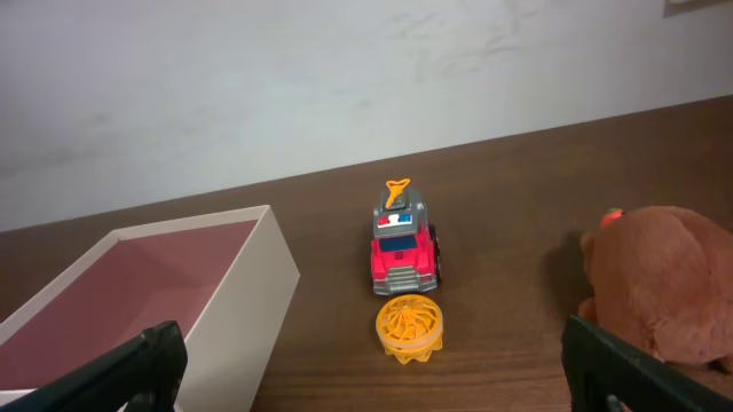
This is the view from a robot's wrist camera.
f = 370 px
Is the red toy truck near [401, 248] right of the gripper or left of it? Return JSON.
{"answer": "right"}
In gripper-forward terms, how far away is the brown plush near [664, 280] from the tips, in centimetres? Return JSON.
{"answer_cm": 10.0}
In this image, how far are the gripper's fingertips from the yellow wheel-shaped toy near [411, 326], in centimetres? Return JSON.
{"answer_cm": 19.7}
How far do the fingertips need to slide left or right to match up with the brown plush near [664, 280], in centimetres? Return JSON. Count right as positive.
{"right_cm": 16.9}
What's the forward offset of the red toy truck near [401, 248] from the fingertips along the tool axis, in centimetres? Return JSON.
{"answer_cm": 20.8}
